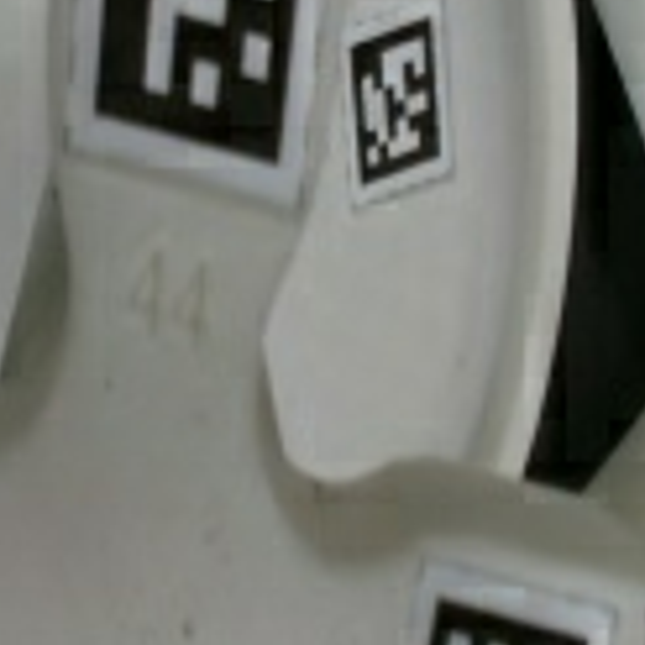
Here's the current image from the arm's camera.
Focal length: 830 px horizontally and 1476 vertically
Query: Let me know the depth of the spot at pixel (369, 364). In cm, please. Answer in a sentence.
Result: Relative to the camera, the spot at pixel (369, 364) sits at a depth of 21.5 cm.
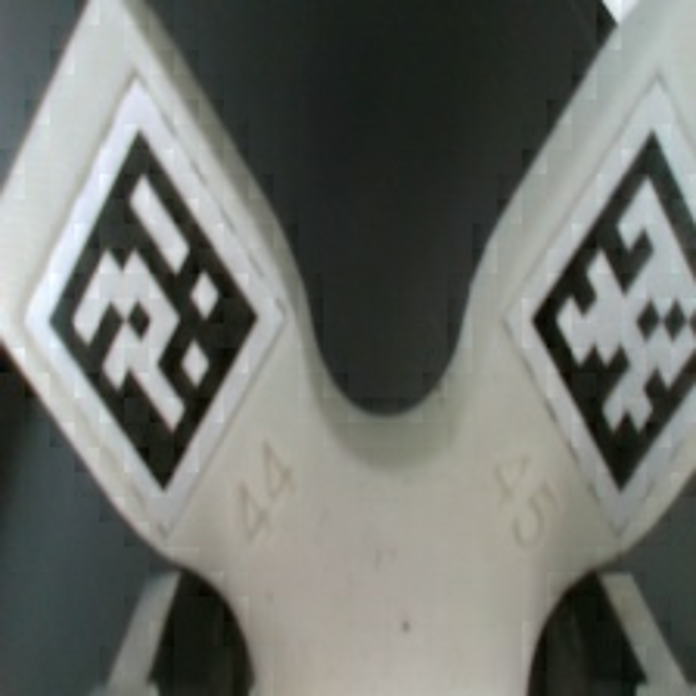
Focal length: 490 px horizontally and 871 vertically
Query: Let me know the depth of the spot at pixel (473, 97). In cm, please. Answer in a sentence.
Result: Relative to the camera, the spot at pixel (473, 97) sits at a depth of 14.6 cm.
